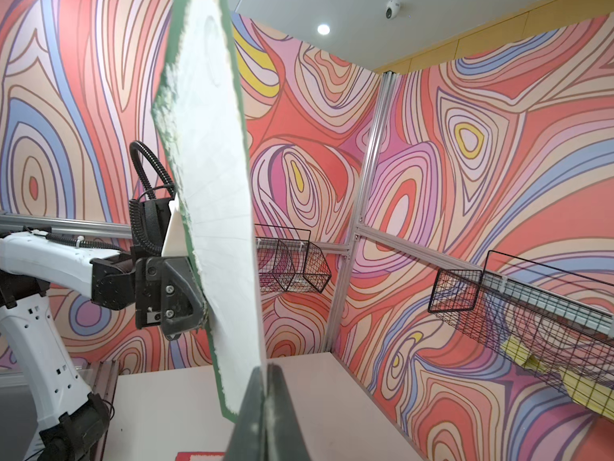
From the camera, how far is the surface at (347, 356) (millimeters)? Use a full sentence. From the viewpoint of this photo, the surface at (347, 356) is 1006 mm away.
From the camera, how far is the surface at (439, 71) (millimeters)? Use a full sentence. From the viewpoint of this photo, the surface at (439, 71) is 797 mm away.
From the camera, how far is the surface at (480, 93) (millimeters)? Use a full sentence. From the viewpoint of this photo, the surface at (480, 93) is 709 mm away.
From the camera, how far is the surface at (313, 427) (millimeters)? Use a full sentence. From the viewpoint of this photo, the surface at (313, 427) is 694 mm away.
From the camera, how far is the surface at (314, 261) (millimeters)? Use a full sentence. From the viewpoint of this photo, the surface at (314, 261) is 942 mm away.
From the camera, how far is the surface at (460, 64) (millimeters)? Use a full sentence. From the viewpoint of this photo, the surface at (460, 64) is 751 mm away.
